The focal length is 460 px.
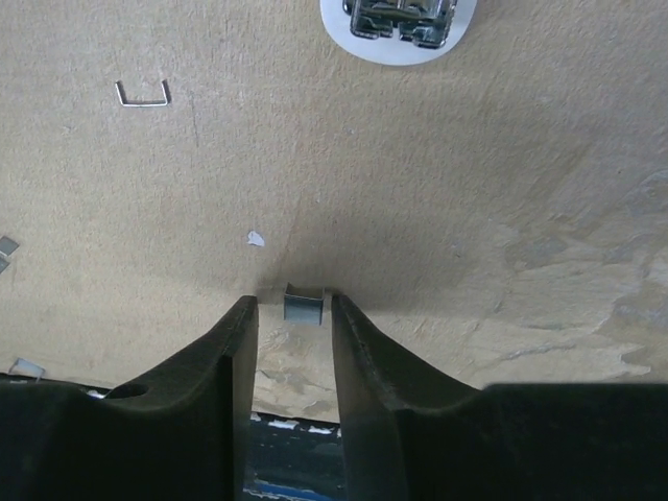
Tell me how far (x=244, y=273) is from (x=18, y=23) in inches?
3.52

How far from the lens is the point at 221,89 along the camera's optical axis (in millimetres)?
110

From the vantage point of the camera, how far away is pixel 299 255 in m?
0.140

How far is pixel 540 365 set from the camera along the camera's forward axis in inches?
6.38

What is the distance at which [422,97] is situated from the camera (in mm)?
108

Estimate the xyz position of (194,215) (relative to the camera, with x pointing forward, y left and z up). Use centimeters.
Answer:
(13.4, 4.2, 1.0)

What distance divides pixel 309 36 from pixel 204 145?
40mm

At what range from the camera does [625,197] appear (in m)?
0.119

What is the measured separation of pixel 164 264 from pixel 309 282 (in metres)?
0.049

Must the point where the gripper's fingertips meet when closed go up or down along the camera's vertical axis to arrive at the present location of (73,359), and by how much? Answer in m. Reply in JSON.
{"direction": "down", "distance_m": 0.030}

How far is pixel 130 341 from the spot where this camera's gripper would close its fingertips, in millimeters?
76

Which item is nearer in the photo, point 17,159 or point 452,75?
point 452,75

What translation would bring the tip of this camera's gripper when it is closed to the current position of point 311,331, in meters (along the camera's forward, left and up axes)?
(0.013, -0.005, -0.011)

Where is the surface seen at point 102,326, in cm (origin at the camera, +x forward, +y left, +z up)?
(17.1, 9.1, -3.0)

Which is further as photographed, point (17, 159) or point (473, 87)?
point (17, 159)

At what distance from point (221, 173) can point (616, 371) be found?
14.6 cm

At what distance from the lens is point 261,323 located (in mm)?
161

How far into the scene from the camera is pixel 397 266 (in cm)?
14.0

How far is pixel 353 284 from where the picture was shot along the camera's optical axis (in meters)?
0.146

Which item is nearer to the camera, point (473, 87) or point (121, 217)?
point (473, 87)

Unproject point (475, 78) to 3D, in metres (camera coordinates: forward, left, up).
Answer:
(0.104, -0.031, 0.038)

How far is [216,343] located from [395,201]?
0.061 meters

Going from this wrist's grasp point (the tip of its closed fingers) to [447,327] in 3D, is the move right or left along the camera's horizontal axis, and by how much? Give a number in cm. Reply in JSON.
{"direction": "right", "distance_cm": 5.1}

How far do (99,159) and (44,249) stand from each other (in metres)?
0.048

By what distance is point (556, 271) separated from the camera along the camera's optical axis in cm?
13.6

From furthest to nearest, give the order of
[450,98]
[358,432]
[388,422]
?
1. [450,98]
2. [358,432]
3. [388,422]

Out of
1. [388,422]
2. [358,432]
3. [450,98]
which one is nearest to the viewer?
[388,422]
